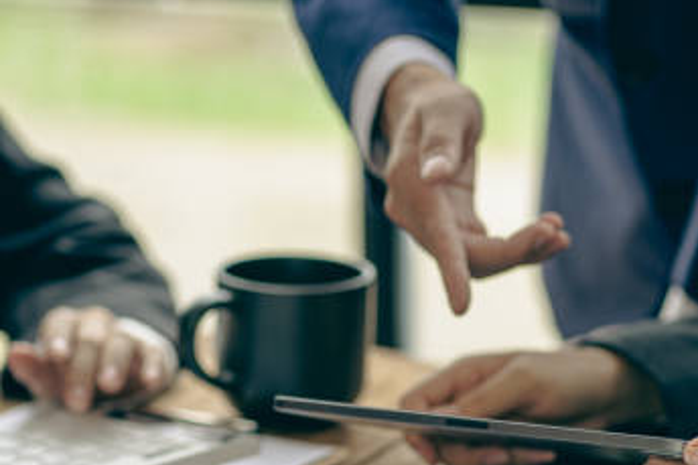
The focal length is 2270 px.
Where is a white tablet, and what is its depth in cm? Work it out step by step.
Position in the image: (485, 429)
Edges: (274, 405), (680, 453)
Apparent span = sqrt((680 - 274)^2 + (453 - 405)^2) = 409 px
Physical span: about 20.3 cm
Distance = focal length * physical span / apparent span = 2270 * 20.3 / 409 = 112.7 cm
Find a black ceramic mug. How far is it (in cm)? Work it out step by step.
Position in the image: (287, 329)
Edges: (181, 360), (374, 303)
Apparent span = sqrt((374 - 181)^2 + (360 - 303)^2) = 201 px
Physical span: about 11.8 cm
Distance = focal length * physical span / apparent span = 2270 * 11.8 / 201 = 133.3 cm
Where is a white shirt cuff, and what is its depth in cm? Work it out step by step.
Position in the image: (378, 84)
Edges: (360, 151), (412, 37)
Apparent span = sqrt((412 - 360)^2 + (151 - 37)^2) = 125 px
Physical span: about 7.6 cm
Distance = focal length * physical span / apparent span = 2270 * 7.6 / 125 = 138.0 cm
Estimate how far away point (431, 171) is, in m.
1.255
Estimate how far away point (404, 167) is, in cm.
129.9
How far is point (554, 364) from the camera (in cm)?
124.9
